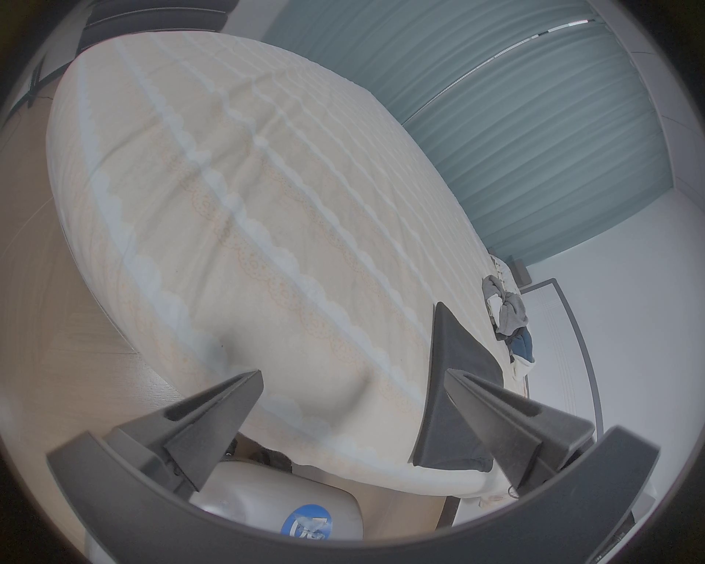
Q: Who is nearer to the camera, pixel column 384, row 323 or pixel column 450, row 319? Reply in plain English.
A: Pretty sure it's pixel column 384, row 323.
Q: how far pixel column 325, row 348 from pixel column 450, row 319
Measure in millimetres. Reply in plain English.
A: Approximately 209 mm.
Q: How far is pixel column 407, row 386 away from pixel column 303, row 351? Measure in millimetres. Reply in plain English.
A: 114 mm or so.
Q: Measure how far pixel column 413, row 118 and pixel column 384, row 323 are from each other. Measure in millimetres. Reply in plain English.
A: I'd say 1599 mm.
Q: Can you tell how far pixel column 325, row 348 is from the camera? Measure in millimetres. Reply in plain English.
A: Somewhere near 129 mm.
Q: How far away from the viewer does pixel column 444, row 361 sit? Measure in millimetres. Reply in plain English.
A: It's 207 mm away.
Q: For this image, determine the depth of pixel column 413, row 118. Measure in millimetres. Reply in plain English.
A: Roughly 1092 mm.
